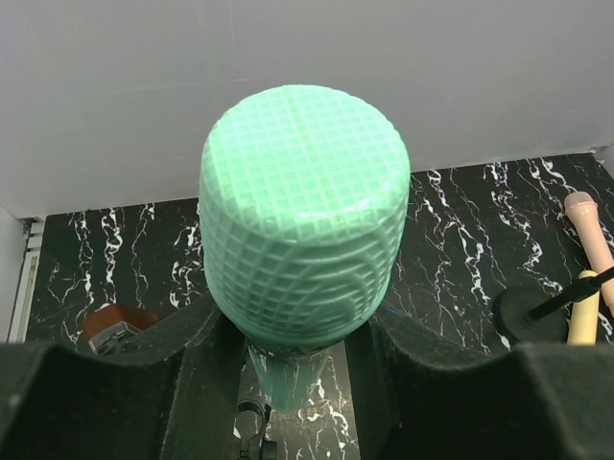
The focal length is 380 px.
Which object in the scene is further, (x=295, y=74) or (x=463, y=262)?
(x=463, y=262)

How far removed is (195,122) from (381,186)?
542 millimetres

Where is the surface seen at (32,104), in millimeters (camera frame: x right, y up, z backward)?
(-348, 167, -482)

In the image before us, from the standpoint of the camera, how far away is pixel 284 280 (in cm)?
7.0

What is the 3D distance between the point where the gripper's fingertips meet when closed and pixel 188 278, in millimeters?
497

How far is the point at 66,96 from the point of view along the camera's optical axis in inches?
18.93

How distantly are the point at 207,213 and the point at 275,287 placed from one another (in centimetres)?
1.9

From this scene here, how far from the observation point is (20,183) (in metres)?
0.588

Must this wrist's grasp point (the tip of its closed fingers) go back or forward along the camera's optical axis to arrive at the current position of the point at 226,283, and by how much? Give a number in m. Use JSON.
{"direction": "back", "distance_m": 0.069}

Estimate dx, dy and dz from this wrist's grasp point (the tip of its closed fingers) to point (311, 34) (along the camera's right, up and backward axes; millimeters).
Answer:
(16, 271, -325)

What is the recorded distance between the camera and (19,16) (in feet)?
1.297

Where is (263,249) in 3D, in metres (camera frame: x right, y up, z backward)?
(-0.006, -0.003, -0.065)

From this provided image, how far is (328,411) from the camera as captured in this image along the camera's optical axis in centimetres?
6.2

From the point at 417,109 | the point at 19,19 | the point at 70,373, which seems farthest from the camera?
the point at 417,109

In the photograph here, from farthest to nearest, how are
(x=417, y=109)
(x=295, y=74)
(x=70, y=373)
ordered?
1. (x=417, y=109)
2. (x=295, y=74)
3. (x=70, y=373)

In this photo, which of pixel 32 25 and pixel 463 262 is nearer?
pixel 32 25

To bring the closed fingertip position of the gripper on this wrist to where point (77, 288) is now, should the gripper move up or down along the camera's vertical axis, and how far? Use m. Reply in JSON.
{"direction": "down", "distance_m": 0.070}

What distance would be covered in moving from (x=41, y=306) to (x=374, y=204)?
665 millimetres

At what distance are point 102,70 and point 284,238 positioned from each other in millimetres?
509

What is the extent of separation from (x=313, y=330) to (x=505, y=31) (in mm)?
607

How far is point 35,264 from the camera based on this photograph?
613 millimetres

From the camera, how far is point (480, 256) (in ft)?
2.158

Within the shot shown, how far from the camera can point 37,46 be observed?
42.4cm

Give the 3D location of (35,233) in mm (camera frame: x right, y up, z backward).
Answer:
(-463, 0, -652)

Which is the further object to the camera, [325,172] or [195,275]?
[195,275]

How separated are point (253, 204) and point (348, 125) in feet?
0.083

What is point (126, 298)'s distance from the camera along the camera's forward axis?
0.587 m
